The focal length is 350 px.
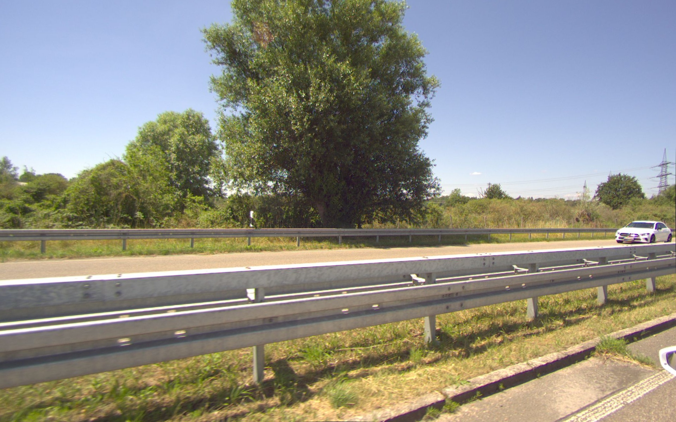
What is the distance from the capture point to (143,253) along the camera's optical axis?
10.8 metres

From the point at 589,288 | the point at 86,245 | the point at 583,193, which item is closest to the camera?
the point at 589,288

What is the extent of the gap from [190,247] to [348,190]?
9401mm

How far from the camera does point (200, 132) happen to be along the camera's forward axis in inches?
1272

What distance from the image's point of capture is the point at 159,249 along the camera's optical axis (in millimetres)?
11055

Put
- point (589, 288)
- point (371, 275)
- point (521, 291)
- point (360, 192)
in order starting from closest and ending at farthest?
point (371, 275) < point (521, 291) < point (589, 288) < point (360, 192)

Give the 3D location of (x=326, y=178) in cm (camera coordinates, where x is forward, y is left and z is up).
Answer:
(1792, 70, 177)

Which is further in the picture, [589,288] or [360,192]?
[360,192]

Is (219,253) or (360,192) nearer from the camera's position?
(219,253)

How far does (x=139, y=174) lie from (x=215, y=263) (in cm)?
1063

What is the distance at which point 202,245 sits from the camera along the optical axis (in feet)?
39.4

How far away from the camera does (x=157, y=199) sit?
15.6 m

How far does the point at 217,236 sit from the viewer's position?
14100 millimetres

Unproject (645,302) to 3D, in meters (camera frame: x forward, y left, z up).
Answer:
(5.52, -4.85, -1.36)

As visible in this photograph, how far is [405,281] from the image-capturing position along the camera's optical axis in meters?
4.17

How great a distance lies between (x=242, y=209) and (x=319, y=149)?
6.50 metres

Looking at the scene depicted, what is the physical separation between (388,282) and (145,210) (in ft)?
47.5

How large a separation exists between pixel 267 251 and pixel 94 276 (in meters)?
5.27

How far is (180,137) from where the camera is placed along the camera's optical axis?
96.2 feet

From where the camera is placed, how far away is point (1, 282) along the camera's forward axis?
6580 mm

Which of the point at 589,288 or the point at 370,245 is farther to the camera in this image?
the point at 370,245

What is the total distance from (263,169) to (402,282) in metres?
13.7

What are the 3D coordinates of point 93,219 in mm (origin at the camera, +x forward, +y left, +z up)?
(13829, 9849, -249)
